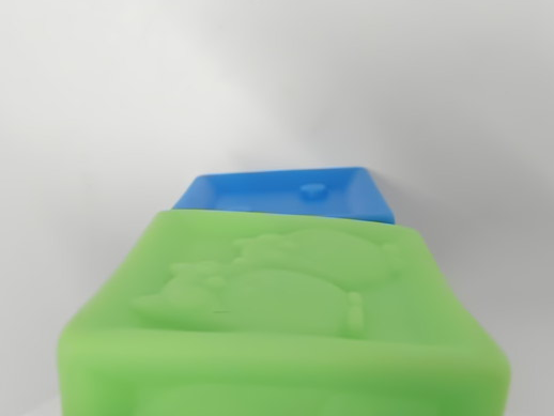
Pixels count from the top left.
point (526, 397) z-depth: 19.0 centimeters
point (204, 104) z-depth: 16.8 centimeters
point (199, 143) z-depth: 17.1 centimeters
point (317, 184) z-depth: 16.0 centimeters
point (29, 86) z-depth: 16.8 centimeters
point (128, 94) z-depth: 16.8 centimeters
